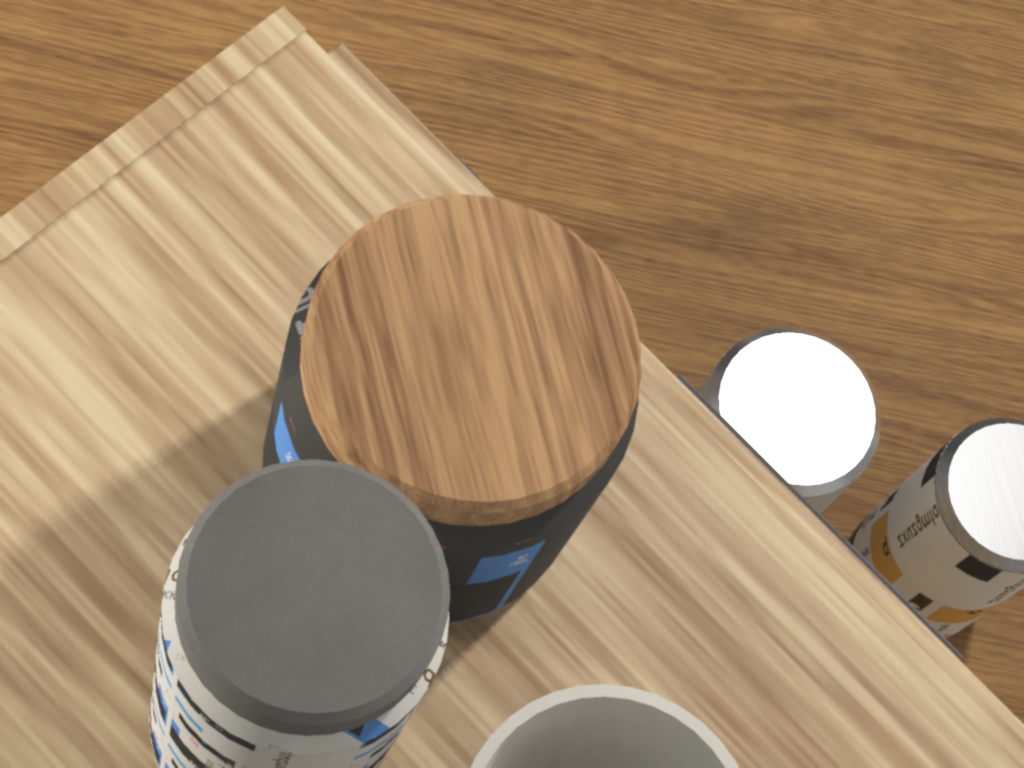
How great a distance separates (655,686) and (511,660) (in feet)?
0.134

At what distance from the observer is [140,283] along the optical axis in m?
0.619

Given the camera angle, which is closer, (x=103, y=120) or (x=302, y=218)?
(x=302, y=218)

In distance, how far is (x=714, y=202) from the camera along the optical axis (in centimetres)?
104.5

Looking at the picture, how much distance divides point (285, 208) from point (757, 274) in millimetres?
440

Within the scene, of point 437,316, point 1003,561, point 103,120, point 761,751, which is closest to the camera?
point 437,316

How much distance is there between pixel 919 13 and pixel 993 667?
1.107 ft

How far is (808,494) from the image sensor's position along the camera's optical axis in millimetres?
882

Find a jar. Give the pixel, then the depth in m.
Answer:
(298, 623), 0.450 m

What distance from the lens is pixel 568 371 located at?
524 mm

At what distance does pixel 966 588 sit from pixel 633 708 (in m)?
0.416

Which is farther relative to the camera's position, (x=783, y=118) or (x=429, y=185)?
(x=783, y=118)

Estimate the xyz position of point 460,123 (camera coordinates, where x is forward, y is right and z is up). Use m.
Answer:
(1.035, -0.024, 0.124)

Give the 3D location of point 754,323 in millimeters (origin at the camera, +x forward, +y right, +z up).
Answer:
(1025, 114, 28)

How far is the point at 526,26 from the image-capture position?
1.061 metres

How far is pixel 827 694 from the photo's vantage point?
612mm

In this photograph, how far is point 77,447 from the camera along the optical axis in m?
0.599

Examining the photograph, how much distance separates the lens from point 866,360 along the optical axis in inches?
40.51
